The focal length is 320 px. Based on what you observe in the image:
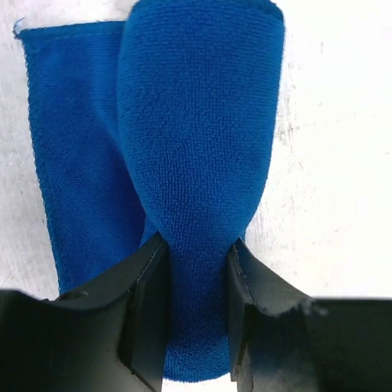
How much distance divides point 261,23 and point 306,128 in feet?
0.249

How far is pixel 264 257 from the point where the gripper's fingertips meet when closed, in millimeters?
61

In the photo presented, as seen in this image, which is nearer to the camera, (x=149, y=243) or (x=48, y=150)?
(x=149, y=243)

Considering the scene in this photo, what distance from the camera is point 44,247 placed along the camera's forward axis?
0.172 meters

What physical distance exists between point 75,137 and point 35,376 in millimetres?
136

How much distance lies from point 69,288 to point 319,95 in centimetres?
17.2

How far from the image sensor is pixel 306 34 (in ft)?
0.549

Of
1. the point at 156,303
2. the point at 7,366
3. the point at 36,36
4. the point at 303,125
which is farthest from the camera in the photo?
the point at 303,125

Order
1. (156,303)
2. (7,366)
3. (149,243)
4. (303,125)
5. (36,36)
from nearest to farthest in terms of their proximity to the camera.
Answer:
(7,366) → (156,303) → (149,243) → (36,36) → (303,125)

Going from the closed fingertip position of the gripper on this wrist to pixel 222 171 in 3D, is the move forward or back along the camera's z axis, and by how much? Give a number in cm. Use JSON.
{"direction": "back", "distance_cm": 2.9}

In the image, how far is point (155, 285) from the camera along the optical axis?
96mm

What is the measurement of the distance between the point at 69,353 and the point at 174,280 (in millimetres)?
76

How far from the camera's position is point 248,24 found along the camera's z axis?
0.116 metres

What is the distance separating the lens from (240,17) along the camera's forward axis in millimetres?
115

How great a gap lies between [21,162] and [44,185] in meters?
0.016

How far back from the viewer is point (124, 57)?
0.124 metres

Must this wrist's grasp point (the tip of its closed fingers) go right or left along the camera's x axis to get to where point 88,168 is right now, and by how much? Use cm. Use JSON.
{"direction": "left", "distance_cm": 5.5}

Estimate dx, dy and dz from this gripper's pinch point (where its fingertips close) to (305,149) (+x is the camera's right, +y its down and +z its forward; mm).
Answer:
(61, -46, 32)

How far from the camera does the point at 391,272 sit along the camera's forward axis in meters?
0.208

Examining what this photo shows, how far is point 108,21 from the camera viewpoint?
0.498 ft

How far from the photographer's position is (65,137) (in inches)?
6.26

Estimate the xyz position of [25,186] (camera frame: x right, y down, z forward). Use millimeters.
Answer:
(-86, -5, 164)

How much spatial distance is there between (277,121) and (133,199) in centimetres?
8.9

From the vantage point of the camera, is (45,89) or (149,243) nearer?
(149,243)

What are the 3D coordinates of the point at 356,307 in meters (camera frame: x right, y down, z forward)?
(0.016, 0.011, 0.031)

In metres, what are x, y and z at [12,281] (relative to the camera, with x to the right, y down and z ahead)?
(-0.098, 0.046, 0.174)

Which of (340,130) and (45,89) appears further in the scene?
(340,130)
